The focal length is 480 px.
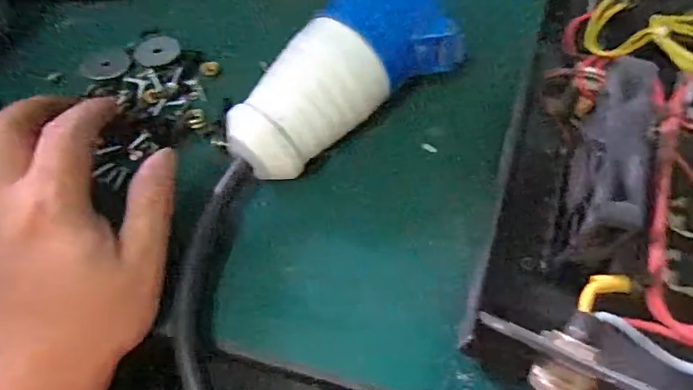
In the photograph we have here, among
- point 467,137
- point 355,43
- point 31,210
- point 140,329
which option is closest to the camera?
point 31,210

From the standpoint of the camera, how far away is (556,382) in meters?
0.193

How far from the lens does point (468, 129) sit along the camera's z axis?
0.297 m

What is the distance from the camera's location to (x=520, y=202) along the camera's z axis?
0.272 m

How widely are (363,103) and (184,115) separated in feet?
0.370

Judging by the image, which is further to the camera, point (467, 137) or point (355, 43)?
point (467, 137)

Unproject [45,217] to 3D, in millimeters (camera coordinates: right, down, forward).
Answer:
(-126, 9, 205)

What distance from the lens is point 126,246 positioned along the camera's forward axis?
21.7 centimetres

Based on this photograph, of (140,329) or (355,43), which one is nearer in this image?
(140,329)

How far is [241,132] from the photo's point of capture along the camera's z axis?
0.249 metres

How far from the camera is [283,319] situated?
24.9 cm

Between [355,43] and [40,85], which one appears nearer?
[355,43]

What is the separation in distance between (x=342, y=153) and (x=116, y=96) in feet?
0.466

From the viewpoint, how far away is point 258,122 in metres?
0.247

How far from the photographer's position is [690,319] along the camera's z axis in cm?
20.8

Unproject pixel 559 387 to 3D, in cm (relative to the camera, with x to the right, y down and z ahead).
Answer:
(8.6, 7.7, 19.2)

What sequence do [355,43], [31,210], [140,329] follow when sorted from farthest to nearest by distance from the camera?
[355,43], [140,329], [31,210]

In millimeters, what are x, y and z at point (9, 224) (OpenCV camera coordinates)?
(-139, 12, 203)

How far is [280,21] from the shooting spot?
0.343 metres

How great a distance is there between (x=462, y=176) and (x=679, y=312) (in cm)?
12.6

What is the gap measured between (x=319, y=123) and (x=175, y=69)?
0.121 m

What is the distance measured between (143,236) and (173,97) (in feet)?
0.379

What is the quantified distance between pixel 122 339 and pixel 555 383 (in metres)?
0.189
